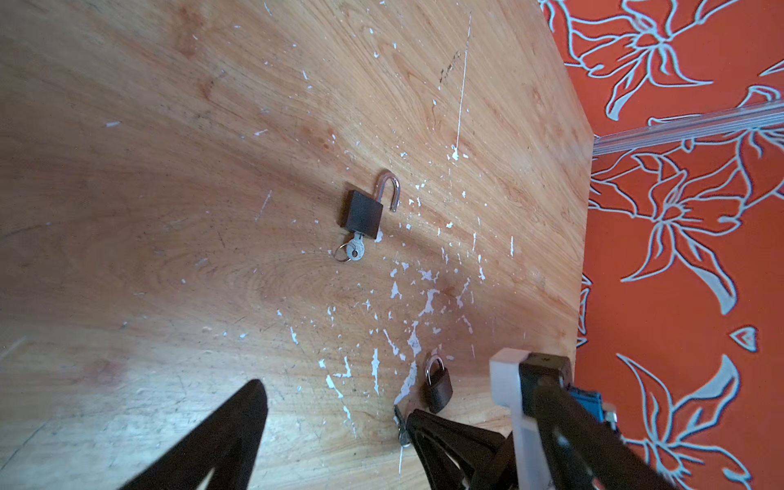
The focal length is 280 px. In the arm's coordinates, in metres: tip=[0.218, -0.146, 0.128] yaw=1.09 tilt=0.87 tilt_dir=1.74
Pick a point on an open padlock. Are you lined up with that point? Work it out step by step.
Open padlock: pixel (364, 214)
Going straight down, the gripper lands at: (271, 322)
Offset right in the image ≈ 0.066 m
Offset up in the image ≈ 0.068 m
Image right, in the arm's axes = (cos(yaw), sin(yaw)) = (cos(1.09), sin(1.09)) = (0.462, 0.887)
Image up, in the arm's axes = (-sin(yaw), cos(yaw)) = (-0.887, 0.462)
Move = offset right × image right + offset up × image up = 0.066 × (0.462, 0.887) + 0.068 × (-0.887, 0.462) = (-0.030, 0.090) m
Target = tip + move = (0.218, -0.146) + (-0.030, 0.090) = (0.188, -0.056) m
Distance to move = √((-0.030)² + 0.090²) = 0.095 m
Lined up (within 0.02 m)? 0.095 ≥ 0.02, so no
